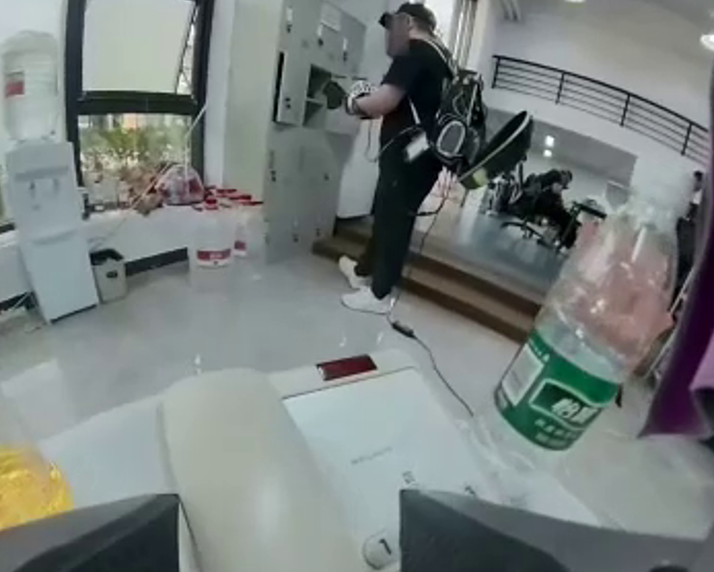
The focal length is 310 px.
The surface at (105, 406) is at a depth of 0.829m.
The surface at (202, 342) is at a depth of 1.307m.
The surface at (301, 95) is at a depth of 1.921m.
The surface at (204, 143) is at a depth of 2.140m.
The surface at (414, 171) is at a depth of 1.599m.
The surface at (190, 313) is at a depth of 1.480m.
